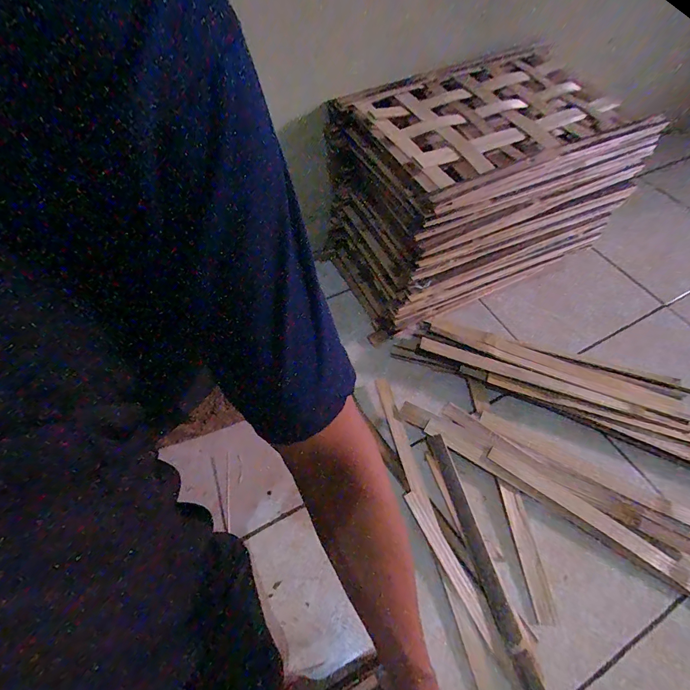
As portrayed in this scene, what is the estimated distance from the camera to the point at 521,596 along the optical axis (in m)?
0.416

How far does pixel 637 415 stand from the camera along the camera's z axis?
19.72 inches

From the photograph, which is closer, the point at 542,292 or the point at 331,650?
the point at 331,650

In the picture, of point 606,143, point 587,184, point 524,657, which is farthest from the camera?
point 587,184

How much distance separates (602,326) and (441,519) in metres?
0.517

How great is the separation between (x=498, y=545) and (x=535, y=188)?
44.3 centimetres

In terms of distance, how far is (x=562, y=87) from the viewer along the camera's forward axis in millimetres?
460

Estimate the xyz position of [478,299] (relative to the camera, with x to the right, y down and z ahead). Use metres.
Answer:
(0.224, -0.077, 0.598)

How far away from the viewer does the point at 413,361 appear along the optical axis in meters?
0.578

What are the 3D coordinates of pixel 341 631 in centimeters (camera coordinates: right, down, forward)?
(-0.4, 32.7, 40.6)

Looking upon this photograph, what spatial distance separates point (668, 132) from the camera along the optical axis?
417 millimetres

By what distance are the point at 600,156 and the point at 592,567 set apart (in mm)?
502

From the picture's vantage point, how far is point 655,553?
1.411 ft

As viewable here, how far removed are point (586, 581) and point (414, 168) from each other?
526 mm

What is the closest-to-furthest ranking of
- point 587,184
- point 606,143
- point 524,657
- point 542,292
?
point 524,657 → point 606,143 → point 587,184 → point 542,292

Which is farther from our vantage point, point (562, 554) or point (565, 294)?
point (565, 294)

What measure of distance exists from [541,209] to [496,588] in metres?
0.474

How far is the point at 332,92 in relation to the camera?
18.20 inches

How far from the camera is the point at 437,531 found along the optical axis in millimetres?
450

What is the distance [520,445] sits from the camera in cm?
49.4

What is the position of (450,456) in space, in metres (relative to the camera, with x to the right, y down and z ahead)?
(0.146, 0.153, 0.490)

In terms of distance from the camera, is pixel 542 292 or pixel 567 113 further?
pixel 542 292

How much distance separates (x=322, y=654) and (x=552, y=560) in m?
0.290
